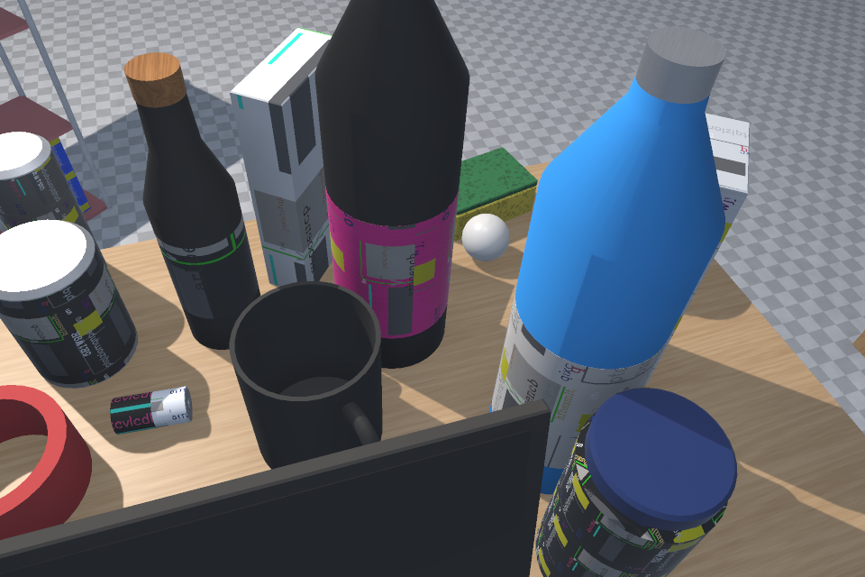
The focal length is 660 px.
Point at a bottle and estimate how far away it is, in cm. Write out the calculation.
Pixel: (191, 205)
Endpoints: (147, 215), (234, 183)
Span in pixels = √((234 − 147)² + (215 − 183)²) = 93 px
Actual span ≈ 5.8 cm
Distance = focal length × actual span / span in pixels = 660 × 5.8 / 93 = 41.2 cm
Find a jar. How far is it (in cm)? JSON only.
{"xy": [637, 489], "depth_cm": 30.6}
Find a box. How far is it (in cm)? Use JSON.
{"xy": [286, 158], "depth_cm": 45.6}
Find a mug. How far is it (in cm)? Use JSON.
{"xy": [306, 361], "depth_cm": 49.2}
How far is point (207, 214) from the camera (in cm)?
42.6
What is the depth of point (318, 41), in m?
0.478
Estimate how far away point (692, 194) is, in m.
0.277
